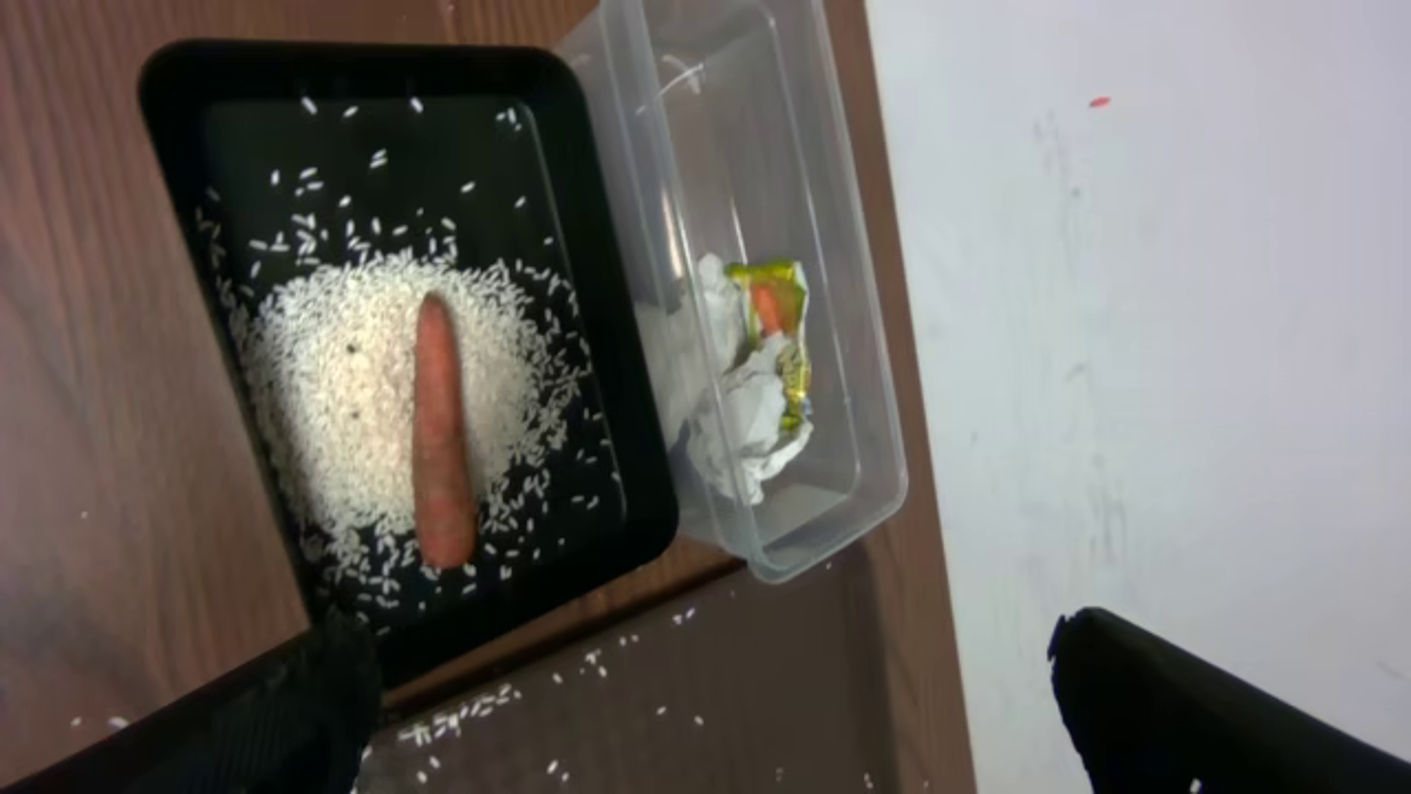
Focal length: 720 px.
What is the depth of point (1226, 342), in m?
0.438
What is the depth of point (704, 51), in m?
0.446
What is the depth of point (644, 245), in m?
0.361
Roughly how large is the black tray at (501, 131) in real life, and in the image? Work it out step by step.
Physical span ≈ 27.6 cm
Opposite edges: (345, 44), (520, 623)
Apparent span = √((520 − 345)² + (623 − 44)²) = 605 px
